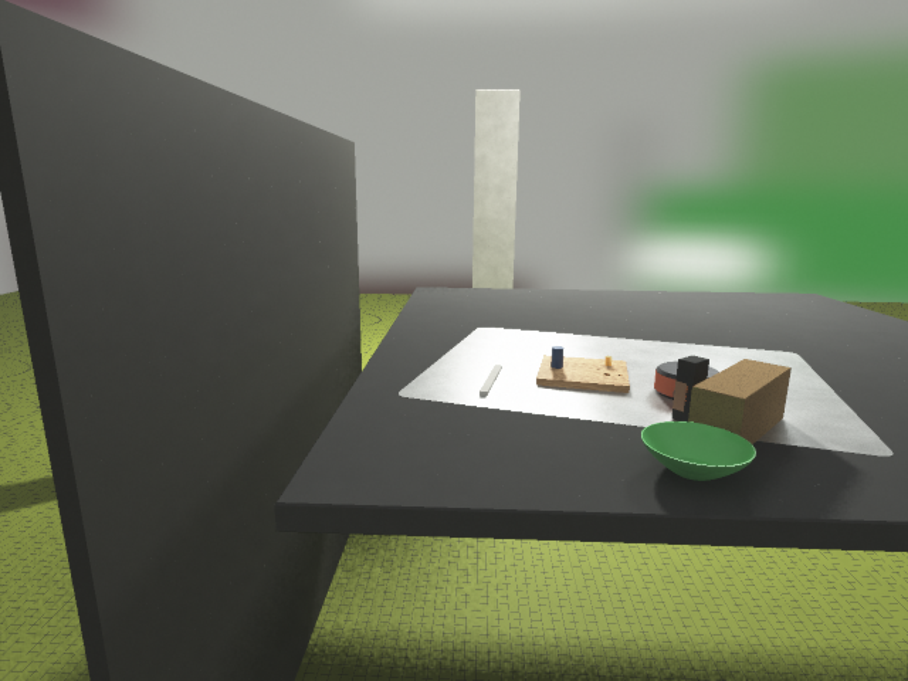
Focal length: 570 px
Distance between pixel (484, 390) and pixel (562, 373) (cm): 13.7
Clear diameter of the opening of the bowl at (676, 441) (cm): 10.3
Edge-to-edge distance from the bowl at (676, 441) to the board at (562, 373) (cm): 17.6
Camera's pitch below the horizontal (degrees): 15
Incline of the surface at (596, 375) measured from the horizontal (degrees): 0
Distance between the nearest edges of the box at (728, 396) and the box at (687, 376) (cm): 1.6
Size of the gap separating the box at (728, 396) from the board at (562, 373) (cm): 12.5
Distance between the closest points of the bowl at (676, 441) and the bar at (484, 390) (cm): 23.5
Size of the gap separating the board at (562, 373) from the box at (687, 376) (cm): 8.8
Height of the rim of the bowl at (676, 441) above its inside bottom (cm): 2.9
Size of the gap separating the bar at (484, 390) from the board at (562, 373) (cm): 5.8
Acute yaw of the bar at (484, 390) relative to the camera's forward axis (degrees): 13
